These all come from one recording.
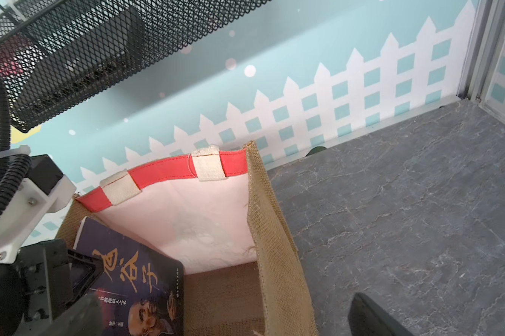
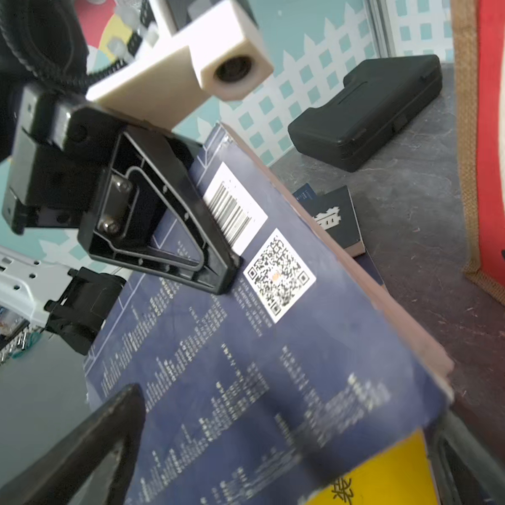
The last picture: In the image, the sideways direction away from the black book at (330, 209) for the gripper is left.
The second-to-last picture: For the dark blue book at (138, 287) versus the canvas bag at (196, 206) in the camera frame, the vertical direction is down.
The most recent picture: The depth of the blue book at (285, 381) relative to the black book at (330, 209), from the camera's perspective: closer.
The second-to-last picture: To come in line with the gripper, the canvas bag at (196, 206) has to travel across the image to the right.
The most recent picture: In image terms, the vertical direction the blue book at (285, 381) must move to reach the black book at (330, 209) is up.
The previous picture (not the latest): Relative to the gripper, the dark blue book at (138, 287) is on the left.
